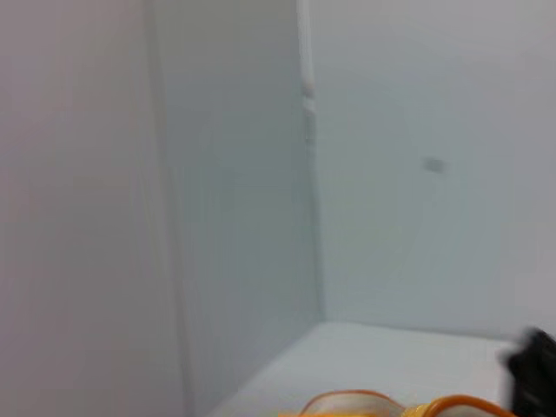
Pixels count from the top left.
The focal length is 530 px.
What's the depth of the spot at pixel (522, 159) in this frame? 76.5 cm
Which object, the spot at pixel (268, 286) or the spot at pixel (327, 287), has more distance to the camera? the spot at pixel (327, 287)
what's the real distance the spot at pixel (136, 155) to the spot at pixel (218, 380) 27.9 cm
Quick one: depth of the spot at pixel (173, 367)? 53.5 cm
What depth does the camera see the spot at pixel (136, 155) at? 49.6 cm
please estimate depth for the spot at pixel (315, 341) 81.5 cm
